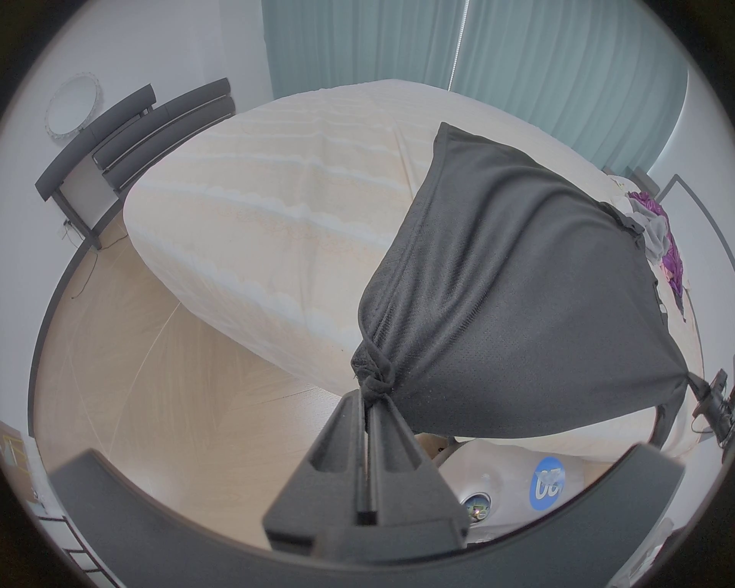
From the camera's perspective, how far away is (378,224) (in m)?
0.154

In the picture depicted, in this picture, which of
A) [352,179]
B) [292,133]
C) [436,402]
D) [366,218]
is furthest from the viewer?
[292,133]

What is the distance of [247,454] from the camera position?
38.2cm

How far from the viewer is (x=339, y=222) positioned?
152 millimetres

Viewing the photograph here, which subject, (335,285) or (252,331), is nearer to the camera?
(335,285)

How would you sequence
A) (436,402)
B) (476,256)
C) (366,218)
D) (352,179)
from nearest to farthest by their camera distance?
1. (436,402)
2. (476,256)
3. (366,218)
4. (352,179)

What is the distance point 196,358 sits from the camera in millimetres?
474

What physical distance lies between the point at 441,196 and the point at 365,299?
0.414 feet

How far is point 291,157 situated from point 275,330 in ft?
0.649

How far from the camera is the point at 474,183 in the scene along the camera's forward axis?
0.576 feet

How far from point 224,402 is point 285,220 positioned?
22.05 inches

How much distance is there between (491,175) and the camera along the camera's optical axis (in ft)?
0.611

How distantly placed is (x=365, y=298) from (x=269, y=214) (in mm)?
113

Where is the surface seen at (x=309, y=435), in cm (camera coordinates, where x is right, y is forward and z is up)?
(-14.6, 42.4, -35.8)

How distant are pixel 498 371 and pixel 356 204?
168 millimetres

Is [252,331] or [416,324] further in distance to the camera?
[252,331]

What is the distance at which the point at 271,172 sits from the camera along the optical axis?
182 millimetres

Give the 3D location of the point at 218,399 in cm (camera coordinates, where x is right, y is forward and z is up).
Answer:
(-41.6, 43.2, -29.6)

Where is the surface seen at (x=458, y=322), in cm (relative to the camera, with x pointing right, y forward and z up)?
(5.7, 11.8, -1.8)

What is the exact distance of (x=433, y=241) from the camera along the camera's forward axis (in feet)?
0.467

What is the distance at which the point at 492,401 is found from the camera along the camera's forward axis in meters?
0.109

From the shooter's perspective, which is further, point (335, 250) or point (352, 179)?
point (352, 179)

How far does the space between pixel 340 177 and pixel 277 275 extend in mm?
121
